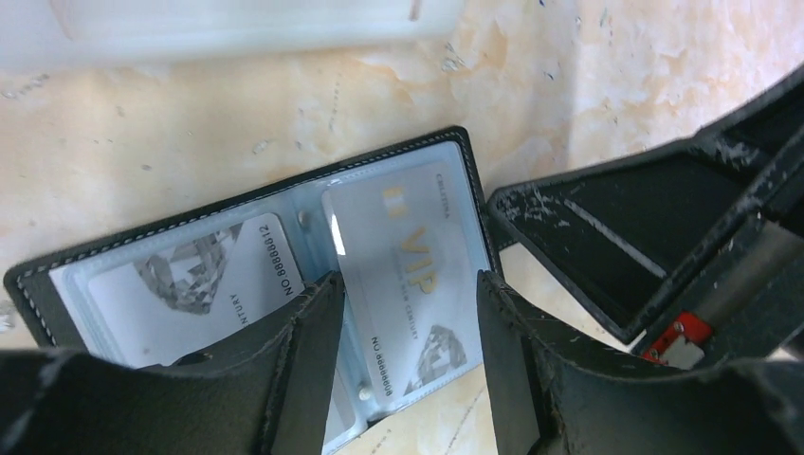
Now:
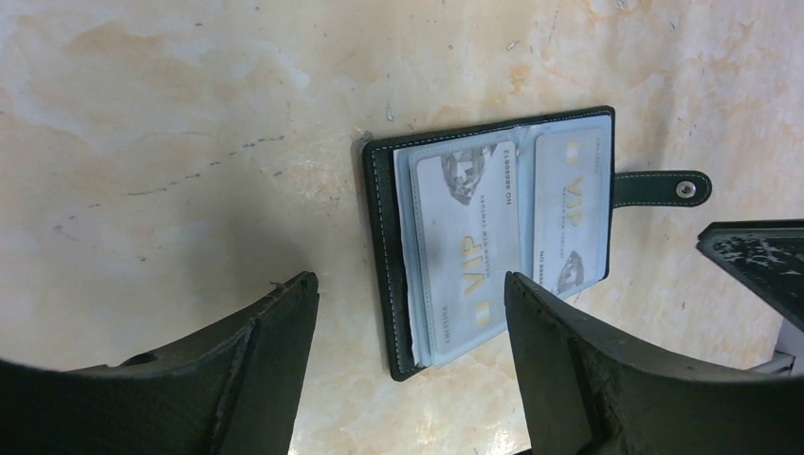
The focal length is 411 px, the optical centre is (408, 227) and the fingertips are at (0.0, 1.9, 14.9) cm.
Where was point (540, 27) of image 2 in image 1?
[311, 115]
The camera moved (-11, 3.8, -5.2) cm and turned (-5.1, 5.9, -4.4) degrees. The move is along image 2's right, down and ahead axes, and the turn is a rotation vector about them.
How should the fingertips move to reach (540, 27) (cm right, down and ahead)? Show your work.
In image 1: (311, 115)
Lens distortion: small
Without the rotation = (311, 115) rotated by (5.1, -5.9, 4.4) degrees = (272, 61)
Shift in x = 272 - 540 = -268 px
Pixels from centre = 272 - 408 = -136 px
Depth = (focal length * move right - pixels from centre * move ahead) / shift = (411 * (-11) - (-136) * (-5.2)) / (-268) = (-4521 - 707.2) / (-268) = -5228.2 / (-268) = 19.5 cm
Right of the camera = (x - centre x) * depth / focal length = (540 - 408) * 19.5 / 411 = 6.3 cm
Down from the camera = (y - centre y) * depth / focal length = (27 - 227) * 19.5 / 411 = -9.5 cm
Offset = (right, down, depth) - fingertips = (6.3, -9.5, 19.5) - (0.0, 1.9, 14.9) = (6.3, -11.4, 4.6) cm
Between the fingers? no
